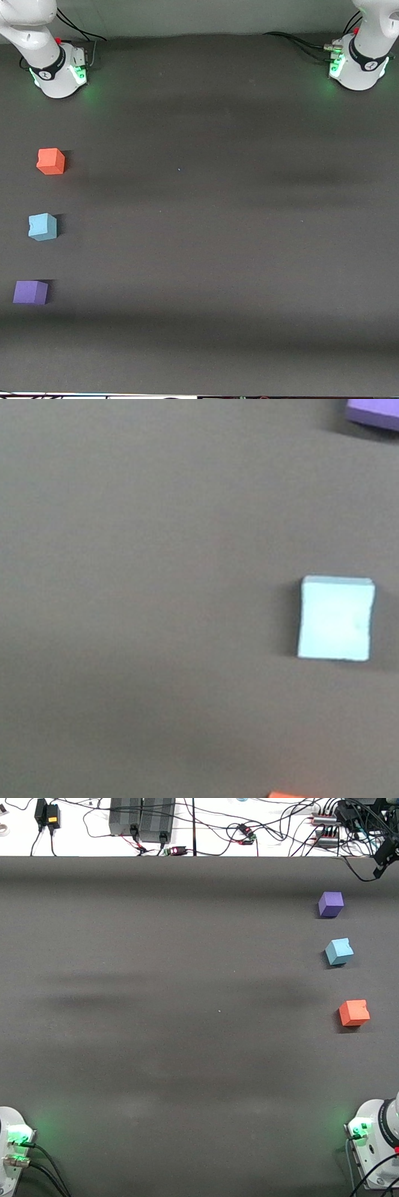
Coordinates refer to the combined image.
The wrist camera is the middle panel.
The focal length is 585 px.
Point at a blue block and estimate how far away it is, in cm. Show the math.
Pixel: (335, 616)
Opposite edges: (333, 660), (338, 577)
Span in the image = sqrt((338 - 333)^2 + (660 - 577)^2) = 83 px
Real span ≈ 7.1 cm
Distance from the camera = focal length * real span / span in the image = 585 * 7.1 / 83 = 50.0 cm
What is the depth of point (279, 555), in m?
0.53
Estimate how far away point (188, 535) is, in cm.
53.4
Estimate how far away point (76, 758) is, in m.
0.59
